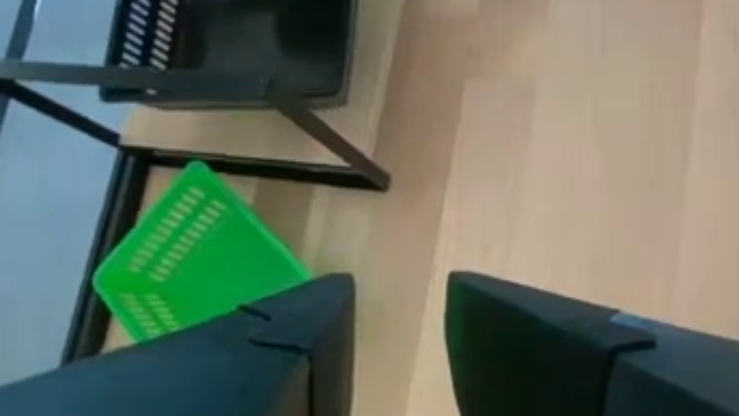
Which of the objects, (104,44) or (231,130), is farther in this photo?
(104,44)

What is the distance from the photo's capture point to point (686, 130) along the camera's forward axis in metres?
0.41

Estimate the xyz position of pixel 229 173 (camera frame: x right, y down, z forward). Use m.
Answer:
(-0.104, -0.026, 0.512)

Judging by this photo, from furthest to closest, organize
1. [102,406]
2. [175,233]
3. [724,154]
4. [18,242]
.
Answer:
[18,242], [175,233], [724,154], [102,406]

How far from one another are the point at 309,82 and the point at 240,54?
2.50 inches

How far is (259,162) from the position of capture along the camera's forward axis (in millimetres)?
470

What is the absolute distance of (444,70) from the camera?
476 mm

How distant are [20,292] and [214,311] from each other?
1264 millimetres

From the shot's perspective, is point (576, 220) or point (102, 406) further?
point (576, 220)

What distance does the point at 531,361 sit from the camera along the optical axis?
0.08 metres

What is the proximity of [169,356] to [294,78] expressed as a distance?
0.41m

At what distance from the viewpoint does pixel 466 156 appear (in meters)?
0.46

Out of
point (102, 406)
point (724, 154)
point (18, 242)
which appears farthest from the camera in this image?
point (18, 242)

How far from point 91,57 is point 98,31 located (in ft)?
0.23

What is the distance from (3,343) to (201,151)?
4.279ft

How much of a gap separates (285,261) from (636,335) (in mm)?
416

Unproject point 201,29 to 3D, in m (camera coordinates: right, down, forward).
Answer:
(-0.123, -0.131, 0.500)

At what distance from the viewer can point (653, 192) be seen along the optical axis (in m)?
0.41

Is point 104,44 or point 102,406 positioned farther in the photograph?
point 104,44

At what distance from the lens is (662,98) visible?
1.390 ft

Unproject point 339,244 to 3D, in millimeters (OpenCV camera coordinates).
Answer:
(-21, 24, 471)

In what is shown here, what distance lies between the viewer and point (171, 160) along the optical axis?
1.683ft

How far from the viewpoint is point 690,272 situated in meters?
0.40
